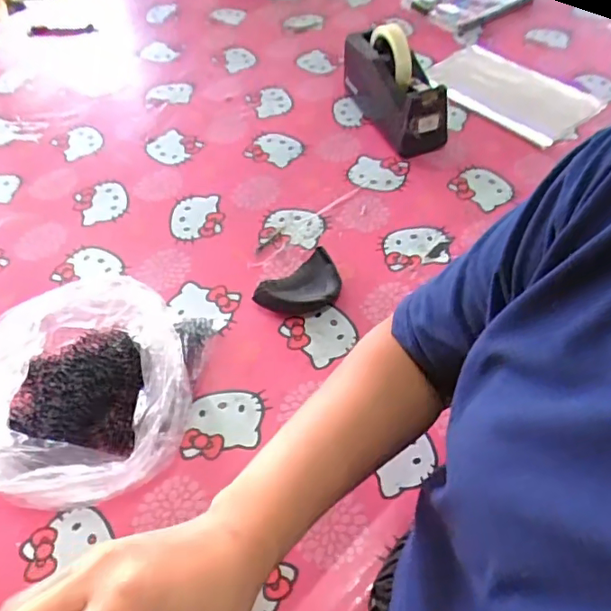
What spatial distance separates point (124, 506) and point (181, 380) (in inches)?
4.91

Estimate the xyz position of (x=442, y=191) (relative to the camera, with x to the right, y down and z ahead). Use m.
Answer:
(0.186, -0.155, 0.732)

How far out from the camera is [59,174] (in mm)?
788

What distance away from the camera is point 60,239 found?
2.286 ft

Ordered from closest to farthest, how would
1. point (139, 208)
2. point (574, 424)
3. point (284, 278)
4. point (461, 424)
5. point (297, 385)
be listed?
point (574, 424) → point (461, 424) → point (297, 385) → point (284, 278) → point (139, 208)

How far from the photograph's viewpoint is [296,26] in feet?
3.40

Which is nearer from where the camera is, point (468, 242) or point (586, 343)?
point (586, 343)

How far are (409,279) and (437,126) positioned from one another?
9.98 inches

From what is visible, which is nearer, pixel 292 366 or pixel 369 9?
pixel 292 366

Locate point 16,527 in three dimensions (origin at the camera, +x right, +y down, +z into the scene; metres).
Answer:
(-0.263, 0.202, 0.490)

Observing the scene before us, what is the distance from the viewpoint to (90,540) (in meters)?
0.48

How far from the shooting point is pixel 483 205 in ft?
2.33

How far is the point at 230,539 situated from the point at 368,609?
233mm

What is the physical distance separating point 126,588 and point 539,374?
0.678 ft

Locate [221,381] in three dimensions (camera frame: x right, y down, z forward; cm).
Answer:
(-8.9, 8.0, 56.8)

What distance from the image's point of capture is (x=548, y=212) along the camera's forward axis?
0.28 metres

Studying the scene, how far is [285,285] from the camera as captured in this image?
63.0cm

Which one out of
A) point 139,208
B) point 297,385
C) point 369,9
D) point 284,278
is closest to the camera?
point 297,385

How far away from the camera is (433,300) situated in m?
0.37

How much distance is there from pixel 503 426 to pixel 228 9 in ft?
3.58

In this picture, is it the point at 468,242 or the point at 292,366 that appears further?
the point at 468,242

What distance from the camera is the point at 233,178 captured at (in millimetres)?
751

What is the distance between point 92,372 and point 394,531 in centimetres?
32.7
